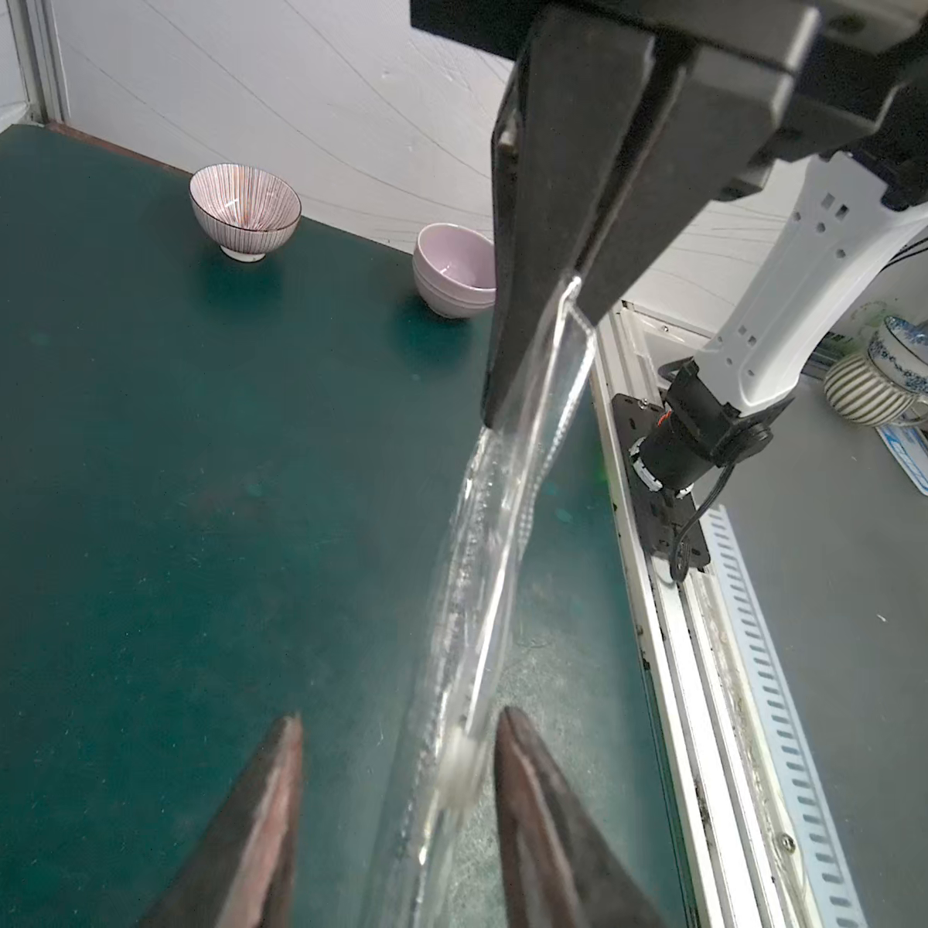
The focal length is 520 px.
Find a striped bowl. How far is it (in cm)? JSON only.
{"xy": [247, 204], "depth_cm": 57.6}
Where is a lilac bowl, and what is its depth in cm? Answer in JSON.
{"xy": [454, 253], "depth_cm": 63.2}
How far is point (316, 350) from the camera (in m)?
0.518
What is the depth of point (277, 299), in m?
0.545
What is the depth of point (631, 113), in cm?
9.6
